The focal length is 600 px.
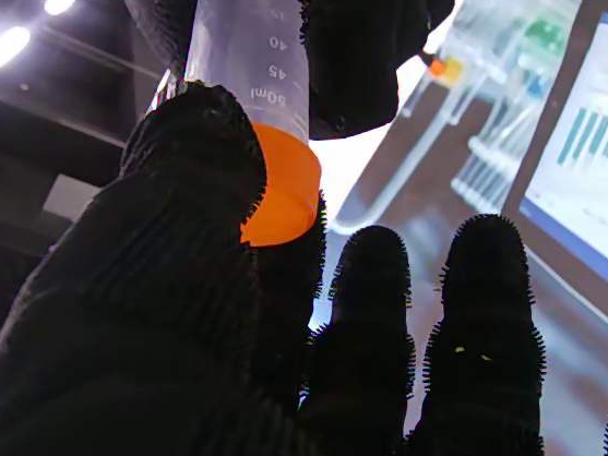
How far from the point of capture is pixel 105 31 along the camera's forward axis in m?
4.415

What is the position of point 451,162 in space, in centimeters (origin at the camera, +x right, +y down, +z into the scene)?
(23.1, -10.4, 92.5)

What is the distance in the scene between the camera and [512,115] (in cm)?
85.3

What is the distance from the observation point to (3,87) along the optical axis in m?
4.352

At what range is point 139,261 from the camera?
2.90 inches

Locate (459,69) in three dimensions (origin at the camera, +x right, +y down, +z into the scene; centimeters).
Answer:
(26.0, -26.6, 98.6)

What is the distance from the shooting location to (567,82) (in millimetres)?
791

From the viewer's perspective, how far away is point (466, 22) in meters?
1.012

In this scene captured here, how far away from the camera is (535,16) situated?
34.47 inches

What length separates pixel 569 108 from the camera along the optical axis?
0.773 meters

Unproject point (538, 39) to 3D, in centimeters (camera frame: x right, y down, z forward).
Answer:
(34.4, -27.5, 85.7)

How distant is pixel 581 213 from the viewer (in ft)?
2.297
